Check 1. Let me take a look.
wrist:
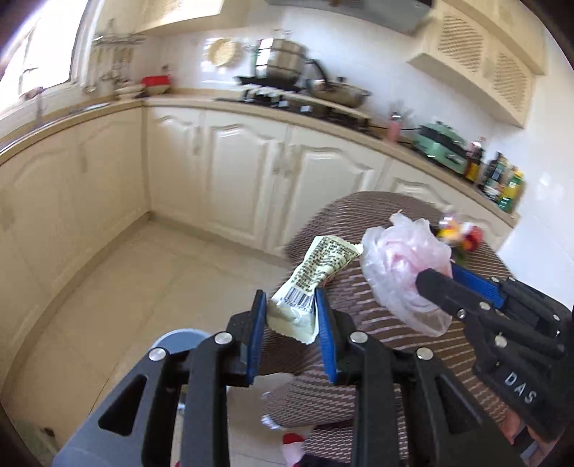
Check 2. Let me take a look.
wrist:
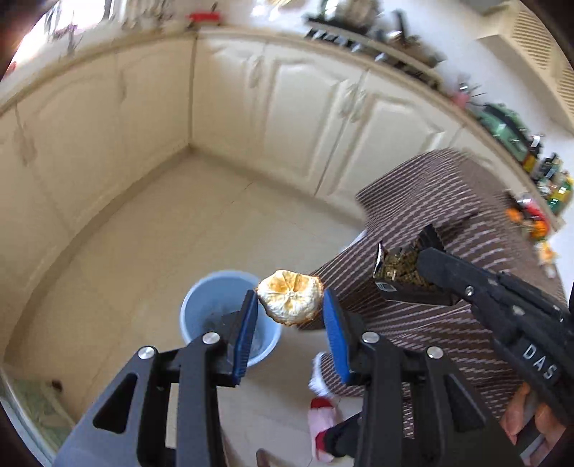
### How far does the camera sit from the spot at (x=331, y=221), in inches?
44.5

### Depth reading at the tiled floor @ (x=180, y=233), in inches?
34.6

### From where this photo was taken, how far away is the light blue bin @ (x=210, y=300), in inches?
23.2

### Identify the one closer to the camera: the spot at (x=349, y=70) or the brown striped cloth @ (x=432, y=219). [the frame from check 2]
brown striped cloth @ (x=432, y=219)

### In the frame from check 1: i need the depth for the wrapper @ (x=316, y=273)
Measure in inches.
5.1

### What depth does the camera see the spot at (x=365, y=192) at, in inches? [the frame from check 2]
20.0

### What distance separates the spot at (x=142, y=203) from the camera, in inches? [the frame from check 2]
36.2

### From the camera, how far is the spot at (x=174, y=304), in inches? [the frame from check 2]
27.5

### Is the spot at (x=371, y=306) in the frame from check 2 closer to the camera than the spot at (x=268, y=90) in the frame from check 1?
yep

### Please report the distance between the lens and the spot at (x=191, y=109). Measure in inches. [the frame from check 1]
31.8

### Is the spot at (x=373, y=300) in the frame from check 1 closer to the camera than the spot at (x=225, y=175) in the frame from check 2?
yep

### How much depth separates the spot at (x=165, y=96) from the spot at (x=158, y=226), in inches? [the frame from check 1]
12.0

